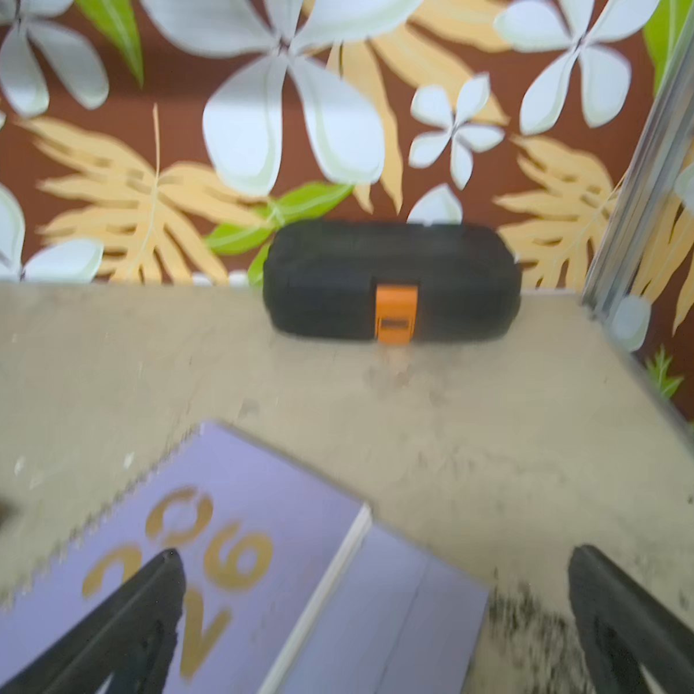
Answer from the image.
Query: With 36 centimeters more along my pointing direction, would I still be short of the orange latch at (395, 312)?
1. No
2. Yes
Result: 1
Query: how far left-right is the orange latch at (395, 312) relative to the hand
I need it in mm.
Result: right by 16 millimeters
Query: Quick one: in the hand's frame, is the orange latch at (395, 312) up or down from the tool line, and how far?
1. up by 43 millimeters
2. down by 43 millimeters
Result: 2
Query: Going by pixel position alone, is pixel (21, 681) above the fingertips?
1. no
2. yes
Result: 1
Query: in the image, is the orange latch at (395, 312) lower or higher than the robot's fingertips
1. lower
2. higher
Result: 2
